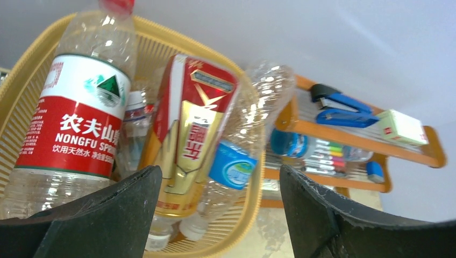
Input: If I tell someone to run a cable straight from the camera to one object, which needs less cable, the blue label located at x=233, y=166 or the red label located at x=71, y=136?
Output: the red label
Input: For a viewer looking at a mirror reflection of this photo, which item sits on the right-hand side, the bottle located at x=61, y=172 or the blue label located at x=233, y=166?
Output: the bottle
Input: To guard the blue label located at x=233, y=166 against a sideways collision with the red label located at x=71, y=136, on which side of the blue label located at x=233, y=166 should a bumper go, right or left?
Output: left
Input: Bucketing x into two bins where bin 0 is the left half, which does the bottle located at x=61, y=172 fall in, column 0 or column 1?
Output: column 0
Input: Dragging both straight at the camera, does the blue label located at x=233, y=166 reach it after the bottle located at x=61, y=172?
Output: yes
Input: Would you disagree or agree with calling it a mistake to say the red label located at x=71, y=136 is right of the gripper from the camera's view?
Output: agree
